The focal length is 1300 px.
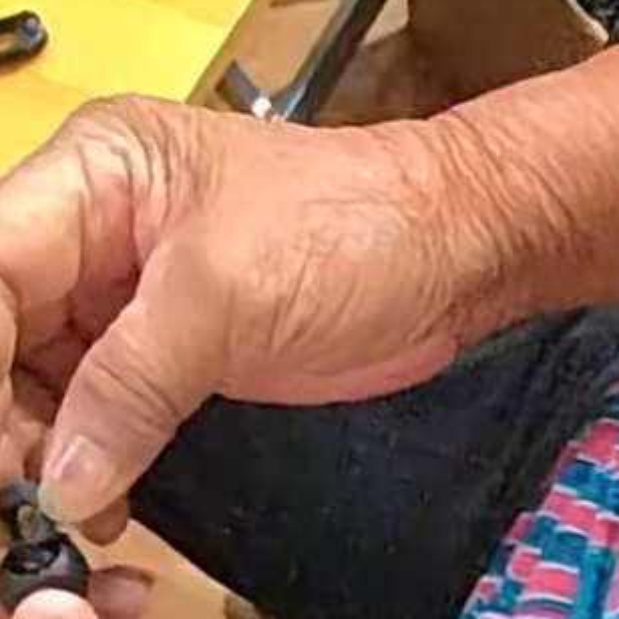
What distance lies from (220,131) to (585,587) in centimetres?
12.2

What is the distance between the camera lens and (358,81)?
3.667 ft

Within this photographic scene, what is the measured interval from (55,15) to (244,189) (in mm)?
270

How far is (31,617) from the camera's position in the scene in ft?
0.791

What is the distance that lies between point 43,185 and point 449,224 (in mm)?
82

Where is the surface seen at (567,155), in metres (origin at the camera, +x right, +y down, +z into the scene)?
(0.053, -0.032, 0.271)

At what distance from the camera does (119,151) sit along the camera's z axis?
0.849 feet

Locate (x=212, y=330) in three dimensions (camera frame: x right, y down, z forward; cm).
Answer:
(-1.8, 0.4, 24.3)

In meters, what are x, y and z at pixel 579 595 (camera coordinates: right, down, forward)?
(0.057, 0.060, 0.277)

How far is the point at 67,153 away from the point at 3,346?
4.2 cm

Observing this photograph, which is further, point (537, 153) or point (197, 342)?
point (537, 153)

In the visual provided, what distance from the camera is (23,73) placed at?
0.484 metres

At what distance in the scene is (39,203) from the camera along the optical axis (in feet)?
0.822

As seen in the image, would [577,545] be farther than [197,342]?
Yes

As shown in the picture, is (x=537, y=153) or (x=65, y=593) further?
(x=537, y=153)

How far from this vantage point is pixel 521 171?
27.0 cm

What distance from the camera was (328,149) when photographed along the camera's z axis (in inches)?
10.38

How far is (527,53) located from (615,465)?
2.278 feet

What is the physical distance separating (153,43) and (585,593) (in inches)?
11.61

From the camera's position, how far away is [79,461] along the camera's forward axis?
24.9cm

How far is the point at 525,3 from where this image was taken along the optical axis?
0.928m
